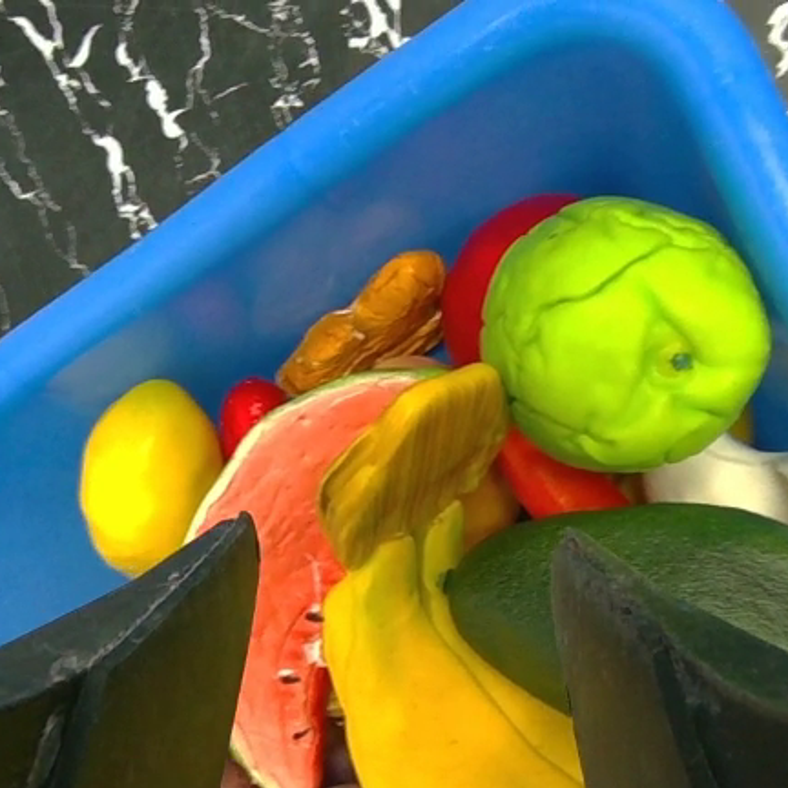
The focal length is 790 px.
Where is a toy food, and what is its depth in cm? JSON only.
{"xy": [626, 320], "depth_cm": 16.1}
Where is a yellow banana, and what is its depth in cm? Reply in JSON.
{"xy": [460, 743], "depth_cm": 17.4}
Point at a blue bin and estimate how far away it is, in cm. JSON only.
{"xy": [551, 95], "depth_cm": 19.2}
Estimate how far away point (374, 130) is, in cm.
18.8
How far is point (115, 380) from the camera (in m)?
0.25
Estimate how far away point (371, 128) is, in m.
0.19
